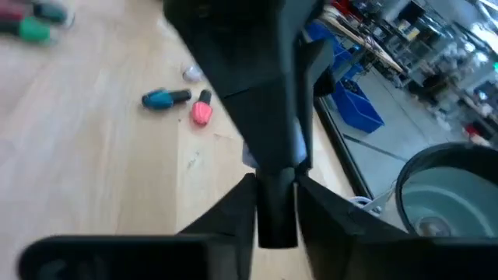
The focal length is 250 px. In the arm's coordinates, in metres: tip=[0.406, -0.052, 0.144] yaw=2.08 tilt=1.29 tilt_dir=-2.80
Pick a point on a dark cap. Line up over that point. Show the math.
Dark cap: at (277, 210)
Going straight down, the gripper lands at: (274, 184)
Gap right in the picture ~ -0.001 m
Gap up in the picture ~ -0.016 m
Picture right, in the arm's axes = (cos(yaw), sin(yaw)) = (cos(2.08), sin(2.08)) = (-0.487, 0.873)
Picture up, in the arm's axes = (-sin(yaw), cos(yaw)) = (-0.873, -0.487)
Move = gap right * picture right + gap up * picture up = -0.001 * (-0.487, 0.873) + (-0.016) * (-0.873, -0.487) = (0.014, 0.007) m
New position = tip + move = (0.406, -0.052) + (0.014, 0.007) = (0.420, -0.045) m
Distance to move = sqrt(0.014**2 + 0.007**2) = 0.016 m
Lined up before the move (within 0.02 m)? 0.016 < 0.02, so yes
